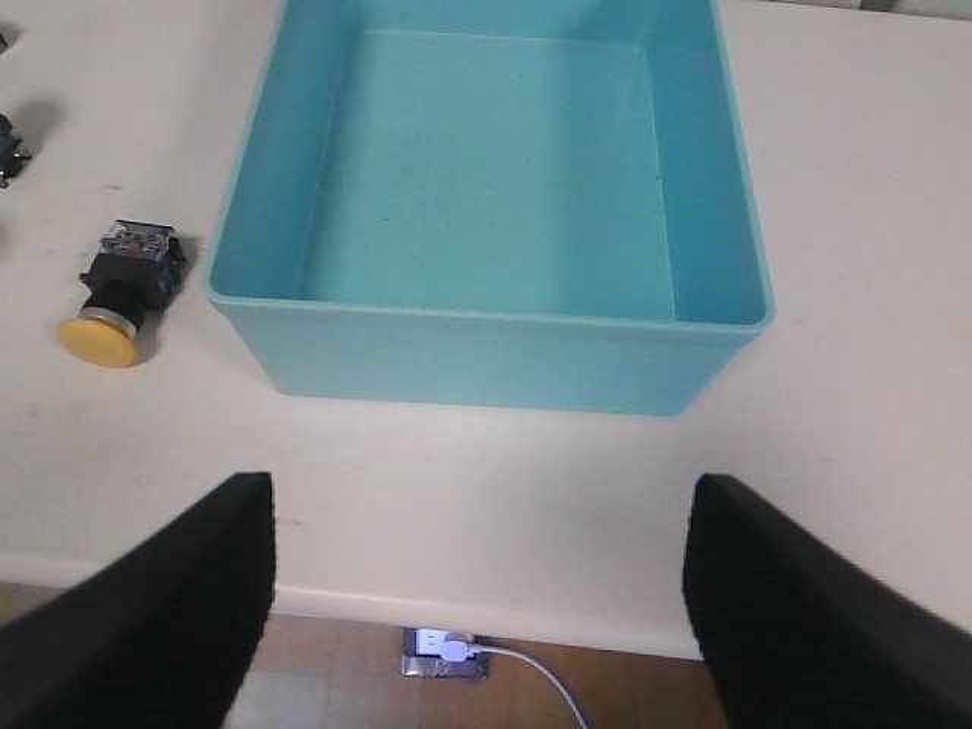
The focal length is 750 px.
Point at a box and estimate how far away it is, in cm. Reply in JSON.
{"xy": [486, 357], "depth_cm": 34.5}
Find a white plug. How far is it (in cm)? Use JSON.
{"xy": [448, 652], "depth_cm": 105.5}
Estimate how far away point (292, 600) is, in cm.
34.9
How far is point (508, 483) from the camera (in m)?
0.381
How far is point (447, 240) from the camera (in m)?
0.454
